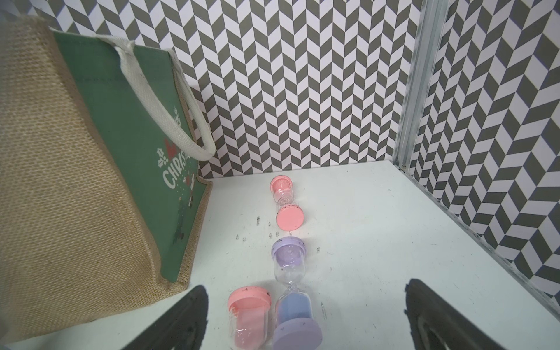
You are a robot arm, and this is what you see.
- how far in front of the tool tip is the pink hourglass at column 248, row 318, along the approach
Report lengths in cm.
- ~5.1 cm
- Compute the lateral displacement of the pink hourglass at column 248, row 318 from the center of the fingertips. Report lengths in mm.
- left 41 mm
